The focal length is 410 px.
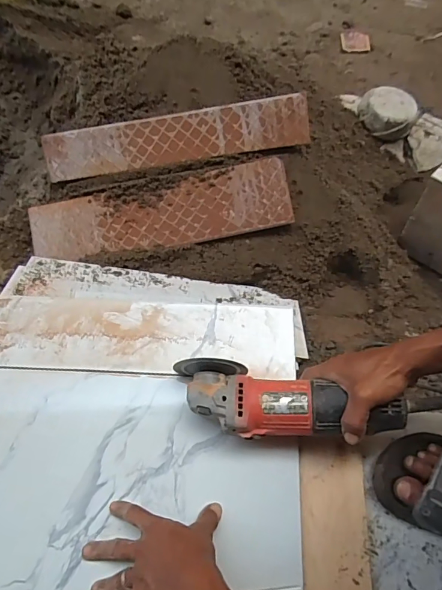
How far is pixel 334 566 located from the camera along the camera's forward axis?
468mm

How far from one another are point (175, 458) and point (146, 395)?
8.7cm

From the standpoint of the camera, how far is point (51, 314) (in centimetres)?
58.7

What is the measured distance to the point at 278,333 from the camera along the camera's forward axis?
0.581 m

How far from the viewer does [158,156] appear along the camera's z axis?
778 mm

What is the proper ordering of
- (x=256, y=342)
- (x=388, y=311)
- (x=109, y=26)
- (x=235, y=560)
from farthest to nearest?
(x=109, y=26) → (x=388, y=311) → (x=256, y=342) → (x=235, y=560)

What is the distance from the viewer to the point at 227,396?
471mm

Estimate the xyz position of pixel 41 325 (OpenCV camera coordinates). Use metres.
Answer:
(-0.254, 0.044, 0.580)

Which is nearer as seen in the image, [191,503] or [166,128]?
[191,503]

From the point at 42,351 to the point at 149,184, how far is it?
377mm

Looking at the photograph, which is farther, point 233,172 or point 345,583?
point 233,172

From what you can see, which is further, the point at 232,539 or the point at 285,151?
the point at 285,151

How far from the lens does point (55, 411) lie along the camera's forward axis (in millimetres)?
529

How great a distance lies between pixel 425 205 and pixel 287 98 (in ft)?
1.110

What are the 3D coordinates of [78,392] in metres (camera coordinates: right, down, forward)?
(-0.187, 0.128, 0.538)

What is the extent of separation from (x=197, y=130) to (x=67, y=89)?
401 millimetres

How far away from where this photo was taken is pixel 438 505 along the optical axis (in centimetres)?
46.5

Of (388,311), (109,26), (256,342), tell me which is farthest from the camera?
(109,26)

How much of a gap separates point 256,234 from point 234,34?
0.939m

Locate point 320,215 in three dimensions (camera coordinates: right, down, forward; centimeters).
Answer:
(18.7, -14.8, 76.8)

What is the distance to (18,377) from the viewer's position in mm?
547

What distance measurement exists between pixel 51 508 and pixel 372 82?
135.7 centimetres

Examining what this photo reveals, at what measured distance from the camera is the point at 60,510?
1.588 feet
